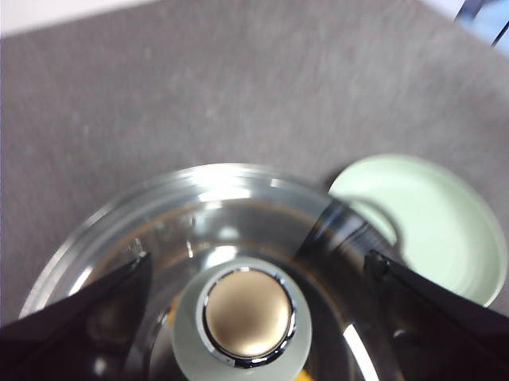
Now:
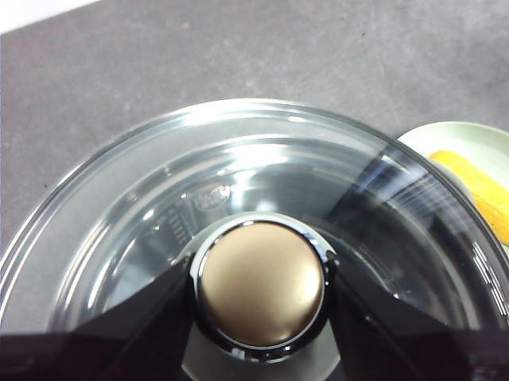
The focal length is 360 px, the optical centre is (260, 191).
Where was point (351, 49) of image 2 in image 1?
[303, 86]
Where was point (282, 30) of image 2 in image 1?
[241, 65]
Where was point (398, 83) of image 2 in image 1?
[345, 120]
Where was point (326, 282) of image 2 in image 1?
moved
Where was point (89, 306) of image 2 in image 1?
hidden
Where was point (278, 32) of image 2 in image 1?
[237, 67]
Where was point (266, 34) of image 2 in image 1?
[225, 67]
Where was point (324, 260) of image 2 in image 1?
moved
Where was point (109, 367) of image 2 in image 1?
on the gripper
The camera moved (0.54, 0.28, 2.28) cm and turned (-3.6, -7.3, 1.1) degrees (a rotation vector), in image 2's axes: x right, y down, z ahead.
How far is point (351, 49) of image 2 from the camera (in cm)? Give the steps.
In image 1: (303, 86)
Lens distortion: small
Corrected for the turn = (303, 86) rotated by (3.6, 7.3, -1.1) degrees = (350, 57)
Parallax in y = 57 - 49 = 8 px, too small to triangulate
Estimated depth: about 50.9 cm
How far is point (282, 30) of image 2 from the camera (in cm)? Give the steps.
In image 1: (241, 65)
Lens distortion: small
Corrected for the turn = (241, 65) rotated by (3.6, 7.3, -1.1) degrees = (284, 39)
Parallax in y = 39 - 30 = 9 px, too small to triangulate
Estimated depth: about 53.0 cm
